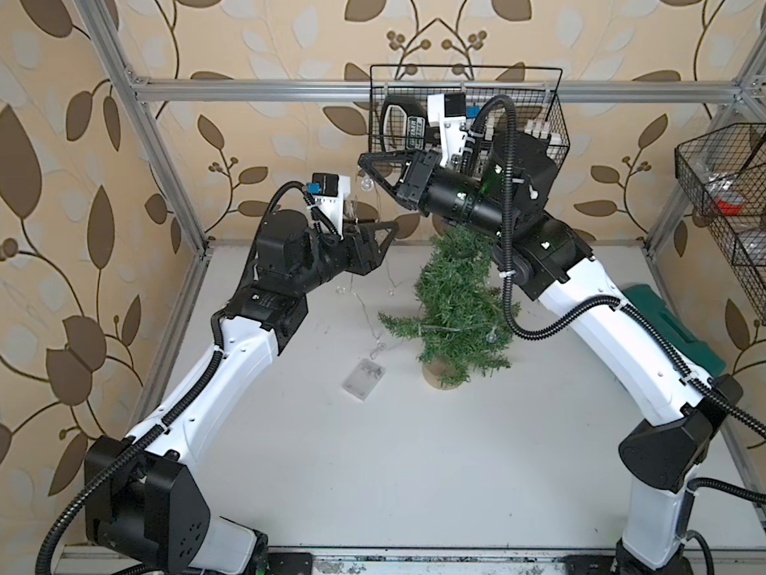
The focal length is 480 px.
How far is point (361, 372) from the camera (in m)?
0.990
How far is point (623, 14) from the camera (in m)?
0.842
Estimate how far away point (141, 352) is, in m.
0.978
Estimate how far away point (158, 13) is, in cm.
85.1
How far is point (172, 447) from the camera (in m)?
0.434
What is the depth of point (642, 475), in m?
0.522
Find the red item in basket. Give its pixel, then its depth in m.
(729, 209), 0.836 m
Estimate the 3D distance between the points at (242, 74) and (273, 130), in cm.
12.8
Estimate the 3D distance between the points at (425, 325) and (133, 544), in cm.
50.6
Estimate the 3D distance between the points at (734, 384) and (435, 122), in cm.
42.6
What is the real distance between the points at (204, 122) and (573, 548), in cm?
107.6
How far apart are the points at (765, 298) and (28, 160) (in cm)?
108.2
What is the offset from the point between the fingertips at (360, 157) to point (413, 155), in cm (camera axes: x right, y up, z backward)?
6.6, -0.7, 3.3
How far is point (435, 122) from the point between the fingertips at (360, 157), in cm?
10.3
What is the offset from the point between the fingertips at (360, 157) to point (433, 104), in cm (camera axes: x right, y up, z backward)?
9.0, 5.4, 3.3
